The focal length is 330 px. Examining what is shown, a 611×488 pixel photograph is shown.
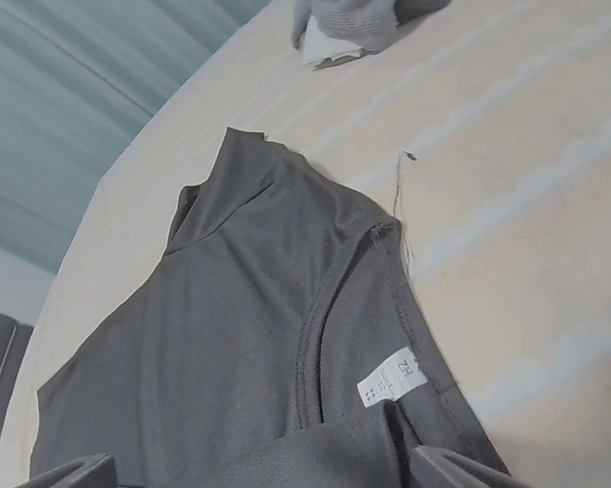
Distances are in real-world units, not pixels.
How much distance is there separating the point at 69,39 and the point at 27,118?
49.3 centimetres

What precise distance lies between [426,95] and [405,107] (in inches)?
0.71

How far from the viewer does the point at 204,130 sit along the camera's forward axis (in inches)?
21.22

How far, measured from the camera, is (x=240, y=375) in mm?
189

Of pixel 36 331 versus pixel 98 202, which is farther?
pixel 98 202

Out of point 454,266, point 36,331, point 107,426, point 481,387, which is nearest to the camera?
point 481,387

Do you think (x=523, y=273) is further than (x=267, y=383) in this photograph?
No

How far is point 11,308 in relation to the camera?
5.596 feet

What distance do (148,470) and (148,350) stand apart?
0.376 ft

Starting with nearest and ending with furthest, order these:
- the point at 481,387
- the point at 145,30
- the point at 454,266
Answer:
the point at 481,387 < the point at 454,266 < the point at 145,30

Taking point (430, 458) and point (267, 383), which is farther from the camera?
point (267, 383)

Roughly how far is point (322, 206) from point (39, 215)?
2.264 meters

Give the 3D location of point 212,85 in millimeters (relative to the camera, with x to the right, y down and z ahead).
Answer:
(-204, -373, 711)

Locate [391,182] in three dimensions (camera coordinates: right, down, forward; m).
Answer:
(0.055, -0.039, 0.209)

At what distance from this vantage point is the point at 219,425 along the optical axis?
0.175 meters

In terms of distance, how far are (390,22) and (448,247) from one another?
248mm

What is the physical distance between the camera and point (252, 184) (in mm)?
302

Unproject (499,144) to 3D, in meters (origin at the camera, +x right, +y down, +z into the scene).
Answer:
(0.110, -0.058, 0.174)

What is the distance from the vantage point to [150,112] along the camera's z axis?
4.697ft

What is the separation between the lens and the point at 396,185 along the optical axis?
205 millimetres

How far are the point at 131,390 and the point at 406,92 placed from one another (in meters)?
0.349

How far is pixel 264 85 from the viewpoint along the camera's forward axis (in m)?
0.466

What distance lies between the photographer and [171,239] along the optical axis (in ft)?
1.162
